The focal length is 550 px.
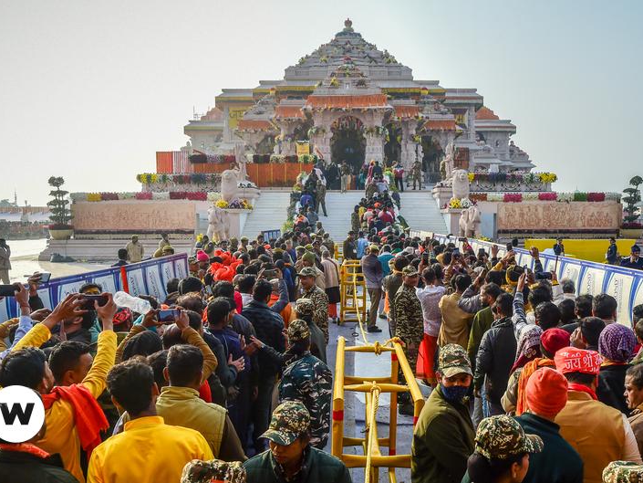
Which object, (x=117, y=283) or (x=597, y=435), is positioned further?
(x=117, y=283)

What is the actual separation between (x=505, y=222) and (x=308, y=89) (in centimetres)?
2816

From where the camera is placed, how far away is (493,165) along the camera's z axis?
47907mm

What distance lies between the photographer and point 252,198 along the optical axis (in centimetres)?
2922

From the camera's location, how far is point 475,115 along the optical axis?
6134 centimetres

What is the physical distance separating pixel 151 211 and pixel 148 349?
28837mm

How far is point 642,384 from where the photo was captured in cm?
301

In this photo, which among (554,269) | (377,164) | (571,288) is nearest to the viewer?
(571,288)

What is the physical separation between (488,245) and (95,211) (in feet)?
79.9

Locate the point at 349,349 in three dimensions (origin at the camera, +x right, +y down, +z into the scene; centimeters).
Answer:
(24, 89, 457)

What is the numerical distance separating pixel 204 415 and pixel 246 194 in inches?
1031

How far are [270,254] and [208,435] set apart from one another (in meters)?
7.49

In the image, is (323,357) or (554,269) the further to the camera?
(554,269)

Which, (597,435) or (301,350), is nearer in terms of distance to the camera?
(597,435)

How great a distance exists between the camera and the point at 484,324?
18.9ft

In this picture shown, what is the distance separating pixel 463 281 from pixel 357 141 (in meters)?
40.1

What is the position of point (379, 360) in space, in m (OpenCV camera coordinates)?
(0.93, 1.89, 8.78)

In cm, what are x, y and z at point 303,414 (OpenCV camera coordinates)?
(-8, 80, 258)

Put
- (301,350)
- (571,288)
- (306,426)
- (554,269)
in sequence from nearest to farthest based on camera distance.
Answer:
1. (306,426)
2. (301,350)
3. (571,288)
4. (554,269)

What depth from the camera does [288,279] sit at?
366 inches

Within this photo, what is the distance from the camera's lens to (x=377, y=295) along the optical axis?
35.1ft

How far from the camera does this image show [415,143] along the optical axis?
4515 centimetres

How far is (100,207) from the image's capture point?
104 feet
